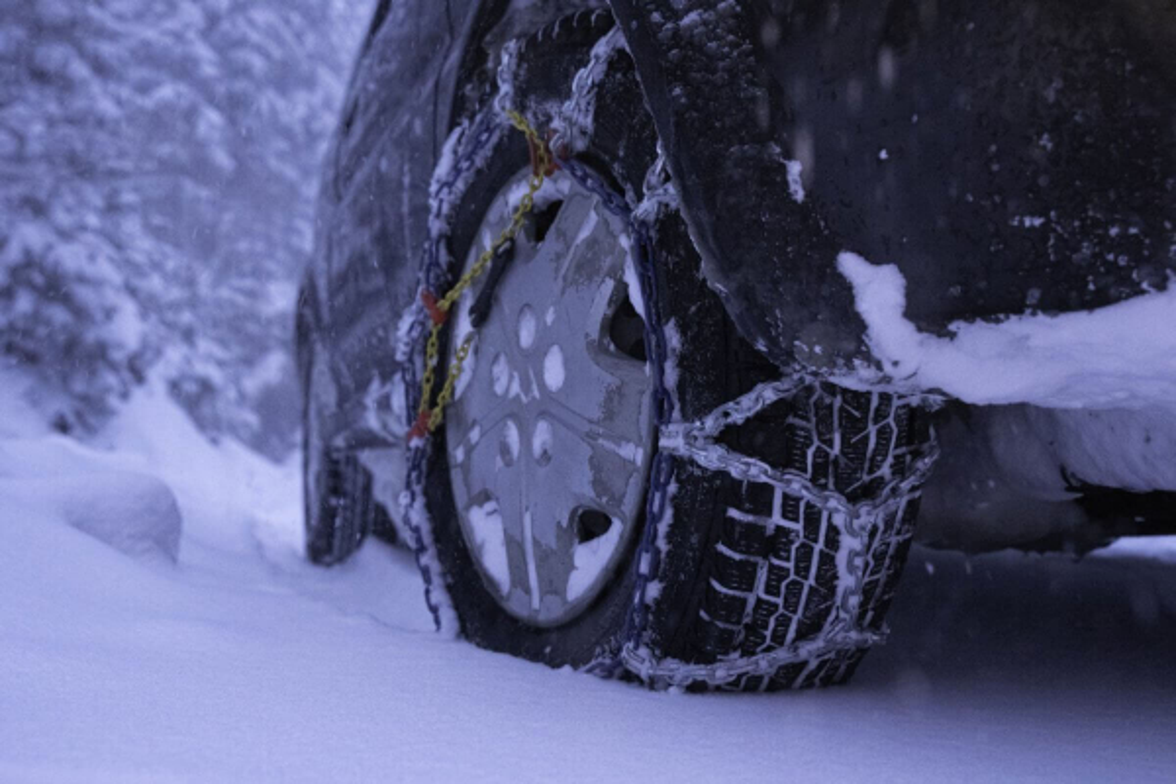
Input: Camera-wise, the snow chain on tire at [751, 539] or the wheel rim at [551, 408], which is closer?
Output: snow chain on tire
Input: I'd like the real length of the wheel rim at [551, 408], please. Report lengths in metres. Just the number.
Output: 0.418
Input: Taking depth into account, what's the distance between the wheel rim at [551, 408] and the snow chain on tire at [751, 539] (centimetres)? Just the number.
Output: 27.8
